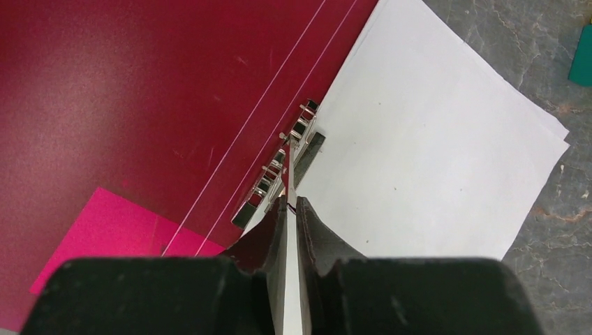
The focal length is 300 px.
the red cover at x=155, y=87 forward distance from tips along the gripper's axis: 7.1 centimetres.
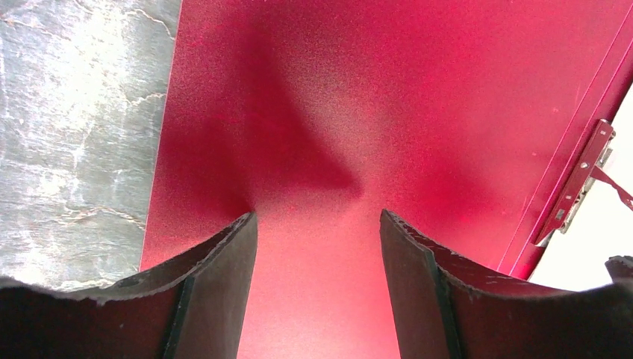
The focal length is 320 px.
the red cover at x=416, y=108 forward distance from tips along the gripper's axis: 5.1 centimetres.
